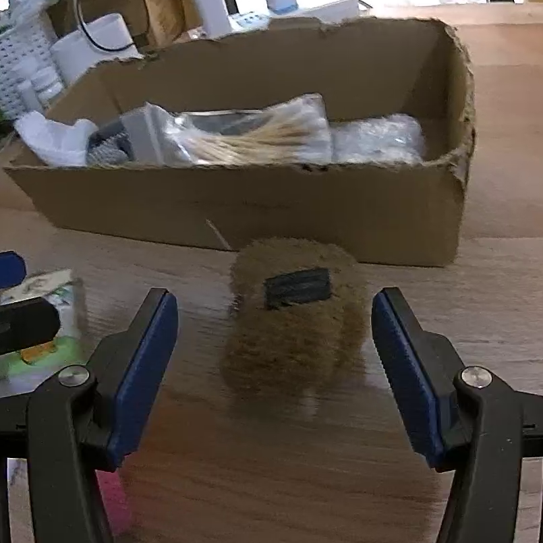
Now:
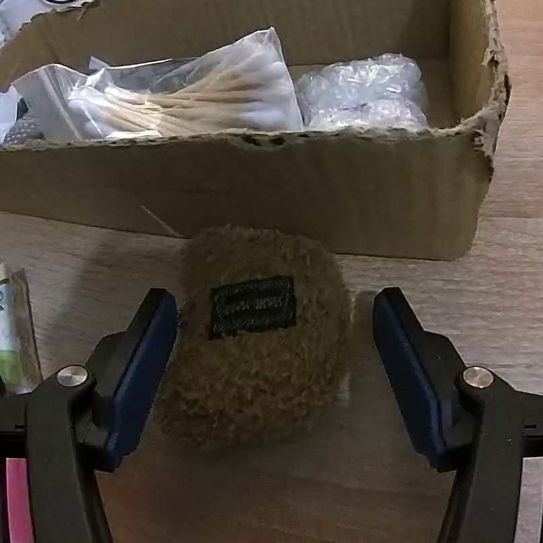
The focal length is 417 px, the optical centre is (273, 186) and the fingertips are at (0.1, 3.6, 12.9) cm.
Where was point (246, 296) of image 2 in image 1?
[293, 282]
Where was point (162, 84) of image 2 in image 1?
[231, 129]
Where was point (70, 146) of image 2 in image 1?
[159, 167]
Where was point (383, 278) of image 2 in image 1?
[388, 280]
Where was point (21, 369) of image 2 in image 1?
[80, 353]
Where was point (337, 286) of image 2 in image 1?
[358, 277]
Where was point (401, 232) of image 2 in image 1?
[402, 241]
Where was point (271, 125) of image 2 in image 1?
[315, 161]
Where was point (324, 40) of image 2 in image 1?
[349, 101]
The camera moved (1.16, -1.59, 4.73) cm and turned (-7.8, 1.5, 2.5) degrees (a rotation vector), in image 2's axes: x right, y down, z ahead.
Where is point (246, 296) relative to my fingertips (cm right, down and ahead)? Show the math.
Same point in image 1: (293, 282)
Lens distortion: small
Corrected for the turn = (293, 282) rotated by (7.8, -1.5, -2.5) degrees = (285, 223)
Disparity in y = 223 − 296 = -73 px
Pixels from centre = 223 − 186 = 37 px
Depth = (focal length × move down − pixels from centre × move ahead) / disparity = (417 × (-1.59) − 37 × 4.73) / (-73) = (-663.03 − 175.01) / (-73) = -838.04 / (-73) = 11.5 cm
Right of the camera = (x − centre x) × depth / focal length = (246 − 273) × 11.5 / 417 = -0.7 cm
Down from the camera = (y − centre y) × depth / focal length = (296 − 186) × 11.5 / 417 = 3.0 cm
From the fingertips = (right, down, depth) − fingertips = (-0.7, 3.0, 11.5) − (0.1, 3.6, 12.9) = (-0.8, -0.6, -1.4) cm
Between the fingers? yes
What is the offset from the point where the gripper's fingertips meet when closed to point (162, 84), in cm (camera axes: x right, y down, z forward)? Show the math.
Same point in image 1: (231, 129)
Lens distortion: too large to triangulate
Depth ≈ 13.1 cm
Right of the camera = (x − centre x) × depth / focal length = (162 − 273) × 13.1 / 417 = -3.5 cm
Down from the camera = (y − centre y) × depth / focal length = (84 − 186) × 13.1 / 417 = -3.2 cm
From the fingertips = (right, down, depth) − fingertips = (-3.5, -3.2, 13.1) − (0.1, 3.6, 12.9) = (-3.6, -6.8, 0.2) cm
Between the fingers? no
